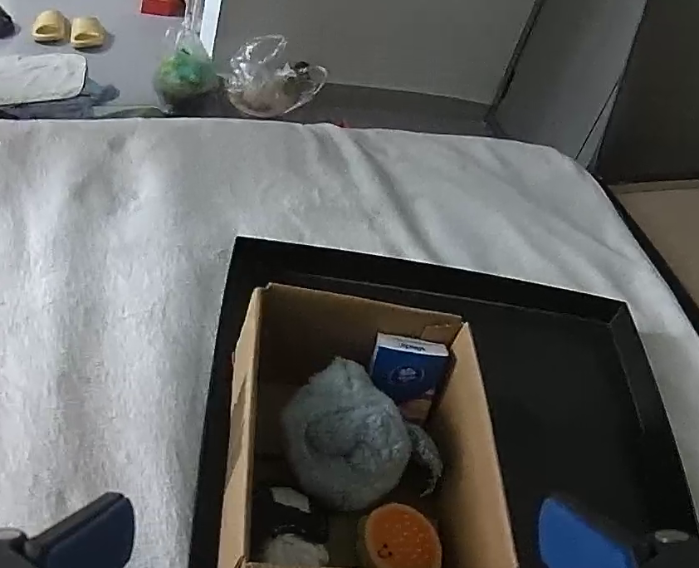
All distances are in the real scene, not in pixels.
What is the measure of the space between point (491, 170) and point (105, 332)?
0.543 m

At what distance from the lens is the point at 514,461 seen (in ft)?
1.577

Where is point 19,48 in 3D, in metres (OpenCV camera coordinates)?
(-1.044, -0.783, 1.683)

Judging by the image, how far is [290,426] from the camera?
380 millimetres

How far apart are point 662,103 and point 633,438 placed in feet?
2.113

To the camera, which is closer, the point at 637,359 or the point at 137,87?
the point at 637,359

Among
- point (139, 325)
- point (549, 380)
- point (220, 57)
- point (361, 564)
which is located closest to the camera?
point (361, 564)

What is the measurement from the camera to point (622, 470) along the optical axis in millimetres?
499

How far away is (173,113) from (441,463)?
137.6 cm

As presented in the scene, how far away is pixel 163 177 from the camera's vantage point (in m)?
0.648

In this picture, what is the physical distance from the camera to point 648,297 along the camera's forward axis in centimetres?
68.9

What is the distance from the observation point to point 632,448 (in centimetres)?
52.1

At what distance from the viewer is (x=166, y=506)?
1.250ft

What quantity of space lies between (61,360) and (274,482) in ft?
0.655

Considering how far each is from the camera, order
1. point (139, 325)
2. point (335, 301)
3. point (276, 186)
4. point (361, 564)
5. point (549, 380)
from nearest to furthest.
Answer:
point (361, 564)
point (335, 301)
point (139, 325)
point (549, 380)
point (276, 186)

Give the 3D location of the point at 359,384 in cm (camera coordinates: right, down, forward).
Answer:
(0.6, 6.4, 39.6)

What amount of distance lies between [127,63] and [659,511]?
1.791 meters

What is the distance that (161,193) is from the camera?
24.72 inches

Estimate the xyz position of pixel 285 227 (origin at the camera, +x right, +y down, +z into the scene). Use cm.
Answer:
(-6.6, -5.8, 63.3)

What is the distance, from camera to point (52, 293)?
49.8 cm

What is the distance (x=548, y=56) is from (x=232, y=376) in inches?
63.51

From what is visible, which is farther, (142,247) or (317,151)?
(317,151)

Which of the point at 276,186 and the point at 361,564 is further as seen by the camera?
the point at 276,186
